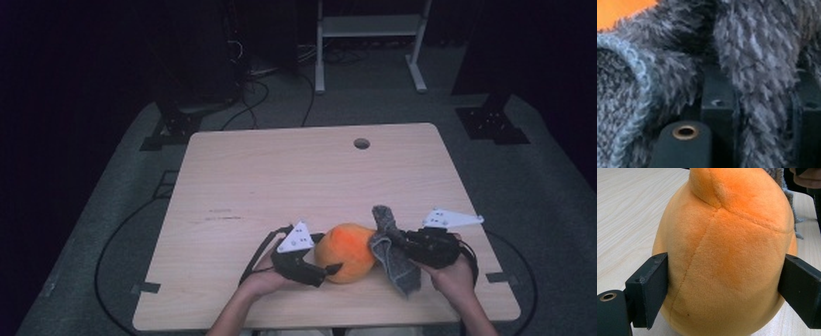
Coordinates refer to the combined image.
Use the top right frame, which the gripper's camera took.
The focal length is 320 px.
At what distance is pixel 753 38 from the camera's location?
79 millimetres

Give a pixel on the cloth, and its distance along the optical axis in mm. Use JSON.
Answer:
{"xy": [756, 50], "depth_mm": 78}

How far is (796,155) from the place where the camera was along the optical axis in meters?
0.077

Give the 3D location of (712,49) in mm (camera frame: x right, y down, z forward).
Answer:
(1, -10, 90)

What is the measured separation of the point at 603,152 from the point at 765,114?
0.160ft

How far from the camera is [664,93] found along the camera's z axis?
84mm

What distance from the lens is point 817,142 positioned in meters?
0.074

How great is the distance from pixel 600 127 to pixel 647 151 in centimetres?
1.8

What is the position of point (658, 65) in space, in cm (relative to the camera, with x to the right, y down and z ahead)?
(-1.3, -0.5, 8.4)

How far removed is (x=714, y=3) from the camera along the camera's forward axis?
0.084 meters

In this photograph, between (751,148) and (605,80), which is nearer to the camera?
(751,148)

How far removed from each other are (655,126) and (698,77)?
0.057ft

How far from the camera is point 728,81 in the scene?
0.082 meters

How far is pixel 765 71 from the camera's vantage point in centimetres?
7.8

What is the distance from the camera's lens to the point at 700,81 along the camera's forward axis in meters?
0.089
